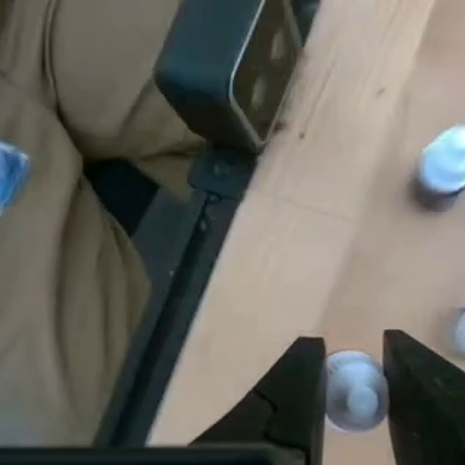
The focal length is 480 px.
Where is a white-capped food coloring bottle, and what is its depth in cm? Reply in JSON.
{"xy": [352, 395], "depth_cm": 8.9}
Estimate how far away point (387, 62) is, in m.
0.189
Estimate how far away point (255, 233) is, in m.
0.184
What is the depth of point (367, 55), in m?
0.190
